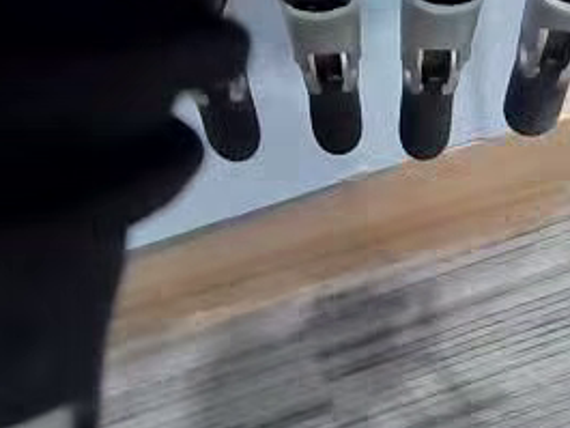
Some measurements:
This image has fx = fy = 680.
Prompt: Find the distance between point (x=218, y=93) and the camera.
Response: Point (x=218, y=93) sits about 0.24 m away.

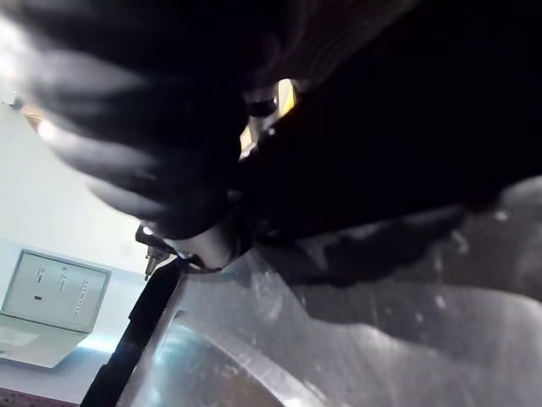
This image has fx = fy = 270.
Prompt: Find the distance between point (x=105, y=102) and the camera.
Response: Point (x=105, y=102) sits about 0.05 m away.

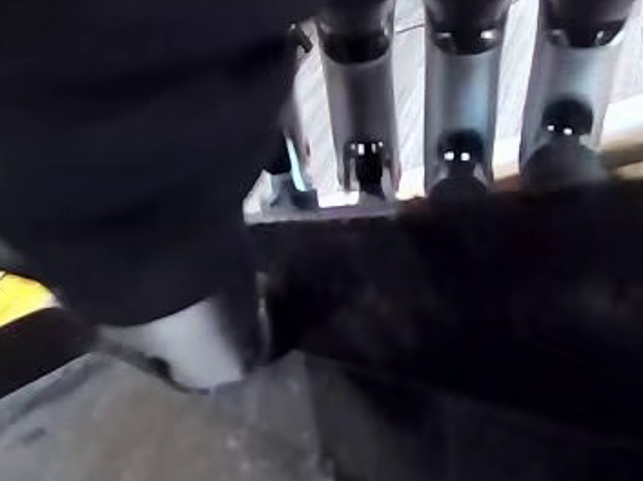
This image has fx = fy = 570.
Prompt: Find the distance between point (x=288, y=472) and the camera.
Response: Point (x=288, y=472) sits about 0.12 m away.

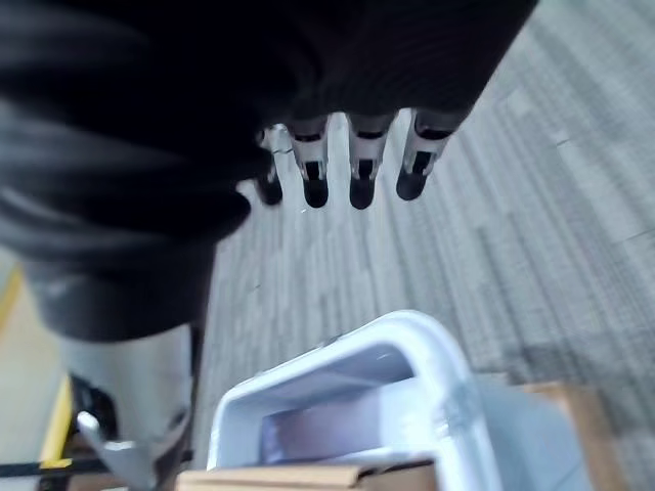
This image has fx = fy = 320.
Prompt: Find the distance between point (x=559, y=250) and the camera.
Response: Point (x=559, y=250) sits about 0.62 m away.

